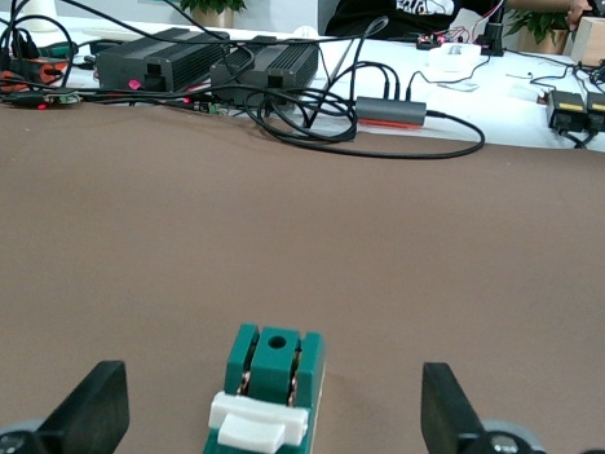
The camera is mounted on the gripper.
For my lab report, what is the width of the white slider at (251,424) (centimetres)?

1.8 centimetres

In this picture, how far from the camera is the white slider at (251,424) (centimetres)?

19.4 centimetres

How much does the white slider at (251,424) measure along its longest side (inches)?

1.5 inches

